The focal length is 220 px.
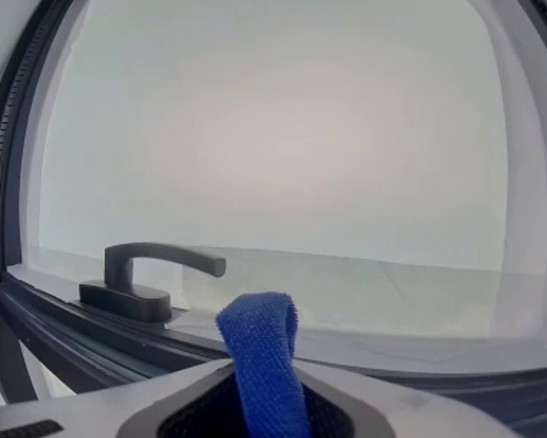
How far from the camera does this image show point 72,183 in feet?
0.80

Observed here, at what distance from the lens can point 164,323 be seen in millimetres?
144

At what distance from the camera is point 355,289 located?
0.14 metres

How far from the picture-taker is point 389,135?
0.15 meters

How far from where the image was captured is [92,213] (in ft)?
0.73

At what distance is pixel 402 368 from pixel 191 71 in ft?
0.99

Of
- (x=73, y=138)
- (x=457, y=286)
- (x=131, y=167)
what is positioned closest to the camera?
(x=457, y=286)

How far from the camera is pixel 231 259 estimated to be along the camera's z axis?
16.9 centimetres

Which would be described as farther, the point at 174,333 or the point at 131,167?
the point at 131,167

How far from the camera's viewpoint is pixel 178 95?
7.80 inches

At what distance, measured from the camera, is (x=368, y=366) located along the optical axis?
100mm

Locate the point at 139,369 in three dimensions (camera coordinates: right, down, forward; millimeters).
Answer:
(-90, 98, 106)

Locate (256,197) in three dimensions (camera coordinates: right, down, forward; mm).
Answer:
(-13, -17, 168)

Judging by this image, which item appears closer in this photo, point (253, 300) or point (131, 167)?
point (253, 300)

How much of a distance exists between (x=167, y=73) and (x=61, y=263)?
12.15 inches

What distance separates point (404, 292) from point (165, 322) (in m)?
0.18

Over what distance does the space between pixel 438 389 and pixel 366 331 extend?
0.07 m

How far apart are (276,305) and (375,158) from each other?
0.12 metres

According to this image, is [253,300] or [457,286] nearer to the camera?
[253,300]

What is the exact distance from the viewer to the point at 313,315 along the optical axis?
149 mm

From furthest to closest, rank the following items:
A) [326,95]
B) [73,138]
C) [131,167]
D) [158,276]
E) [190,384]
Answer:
[73,138] → [131,167] → [158,276] → [326,95] → [190,384]

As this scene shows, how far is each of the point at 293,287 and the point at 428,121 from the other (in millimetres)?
160

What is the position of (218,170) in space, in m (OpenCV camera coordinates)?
(-0.045, -0.041, 0.178)
